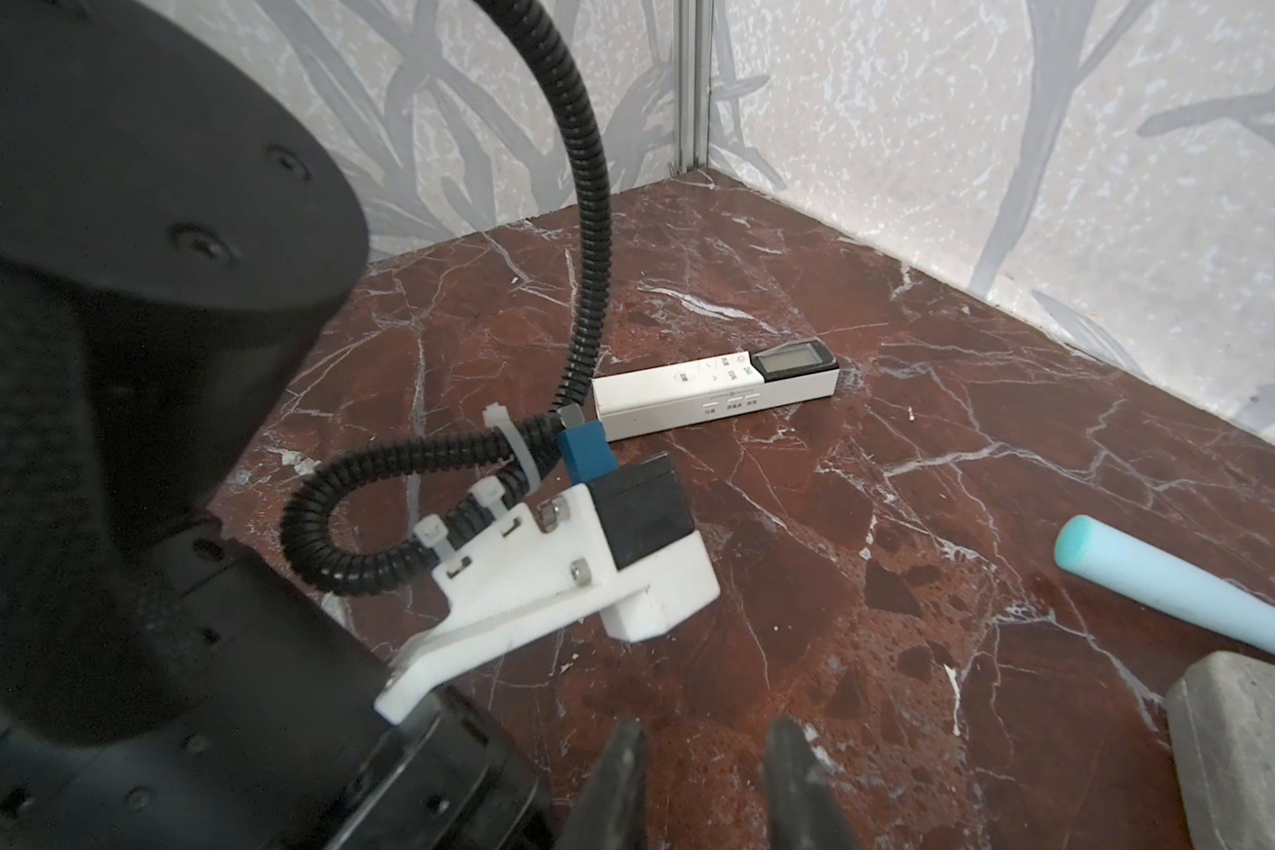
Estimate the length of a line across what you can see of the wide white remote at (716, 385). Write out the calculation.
Real span ≈ 3.5 cm
Edges: (711, 357), (722, 416)
Apparent span = √((722 - 711)² + (416 - 357)²) = 60 px
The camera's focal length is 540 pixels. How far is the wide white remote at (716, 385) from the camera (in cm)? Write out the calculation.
Distance = focal length · real span / apparent span = 540 · 3.5 / 60 = 31.5 cm
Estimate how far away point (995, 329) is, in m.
0.41
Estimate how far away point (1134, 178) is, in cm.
37.1
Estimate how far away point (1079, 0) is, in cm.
35.8
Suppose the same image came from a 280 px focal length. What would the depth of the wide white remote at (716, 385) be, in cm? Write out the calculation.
Distance = focal length · real span / apparent span = 280 · 3.5 / 60 = 16.3 cm
